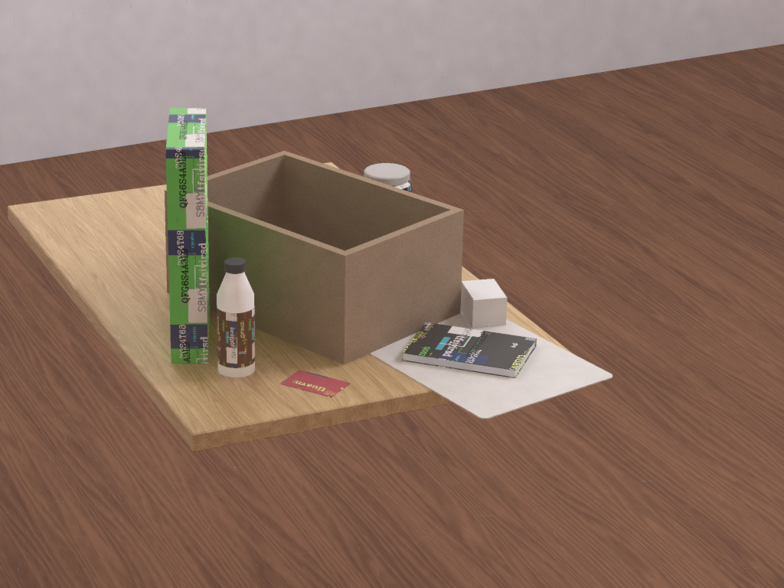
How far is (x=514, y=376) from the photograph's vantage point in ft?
10.010

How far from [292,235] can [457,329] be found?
292mm

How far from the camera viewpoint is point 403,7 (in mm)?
6474

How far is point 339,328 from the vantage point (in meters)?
3.068

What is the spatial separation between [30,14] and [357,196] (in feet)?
9.206

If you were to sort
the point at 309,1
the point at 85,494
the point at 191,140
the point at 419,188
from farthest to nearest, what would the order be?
the point at 309,1 > the point at 419,188 > the point at 85,494 > the point at 191,140

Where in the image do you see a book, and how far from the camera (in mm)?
(469, 350), 3105 mm

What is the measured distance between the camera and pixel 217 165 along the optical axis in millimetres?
6033

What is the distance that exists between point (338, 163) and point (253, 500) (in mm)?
2007

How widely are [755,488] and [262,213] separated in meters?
1.405

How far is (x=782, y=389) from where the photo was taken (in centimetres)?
474.1

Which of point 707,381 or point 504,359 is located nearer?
point 504,359

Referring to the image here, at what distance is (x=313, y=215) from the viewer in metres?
3.403

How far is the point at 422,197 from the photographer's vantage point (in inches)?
127.62

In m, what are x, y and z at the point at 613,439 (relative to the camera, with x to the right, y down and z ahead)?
(0.470, 0.307, 4.500)

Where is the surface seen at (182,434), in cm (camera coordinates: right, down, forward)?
(-28.7, 19.3, 291.5)

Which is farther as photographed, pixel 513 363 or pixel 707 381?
pixel 707 381

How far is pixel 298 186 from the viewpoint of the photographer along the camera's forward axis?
340.8cm

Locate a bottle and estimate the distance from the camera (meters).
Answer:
(235, 321), 3.006 meters
